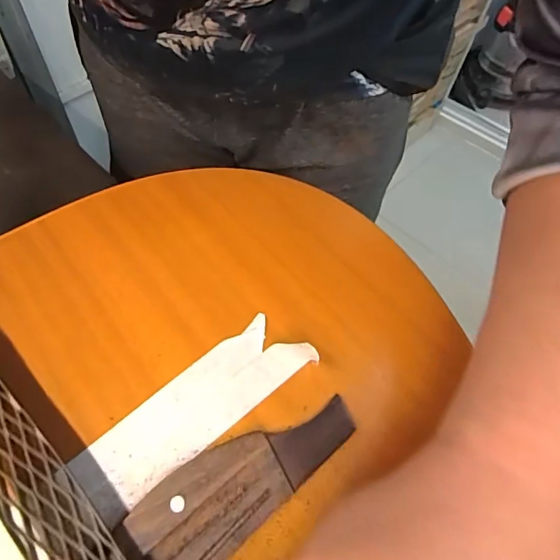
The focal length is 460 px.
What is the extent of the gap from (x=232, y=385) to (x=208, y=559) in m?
0.07

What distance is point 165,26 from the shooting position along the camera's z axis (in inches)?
11.78

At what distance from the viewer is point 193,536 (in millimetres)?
207

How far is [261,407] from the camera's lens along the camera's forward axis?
0.799 ft

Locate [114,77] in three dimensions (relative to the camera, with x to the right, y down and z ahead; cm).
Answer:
(-18.7, -22.9, 47.8)

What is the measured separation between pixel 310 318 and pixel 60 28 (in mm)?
790

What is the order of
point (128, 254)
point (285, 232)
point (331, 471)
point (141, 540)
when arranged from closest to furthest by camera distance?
point (141, 540) → point (331, 471) → point (128, 254) → point (285, 232)

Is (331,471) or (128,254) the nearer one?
(331,471)

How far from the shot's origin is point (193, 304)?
10.33 inches

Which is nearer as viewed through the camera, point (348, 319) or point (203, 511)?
point (203, 511)

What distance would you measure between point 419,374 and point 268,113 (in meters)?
0.31

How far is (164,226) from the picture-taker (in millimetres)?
287

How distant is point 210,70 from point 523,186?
0.23 m

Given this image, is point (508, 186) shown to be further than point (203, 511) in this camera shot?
Yes

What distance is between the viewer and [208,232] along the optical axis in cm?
29.0

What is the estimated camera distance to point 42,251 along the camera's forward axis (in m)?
0.27

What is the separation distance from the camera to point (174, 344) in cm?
24.8

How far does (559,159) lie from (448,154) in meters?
1.56

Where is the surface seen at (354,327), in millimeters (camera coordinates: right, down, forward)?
(39, 25, 279)

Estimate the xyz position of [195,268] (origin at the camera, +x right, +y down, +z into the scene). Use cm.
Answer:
(-5.2, -0.8, 27.5)

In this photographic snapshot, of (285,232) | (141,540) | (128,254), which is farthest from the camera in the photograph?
(285,232)

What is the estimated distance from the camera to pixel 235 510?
21.2 cm

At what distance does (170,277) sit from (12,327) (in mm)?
90
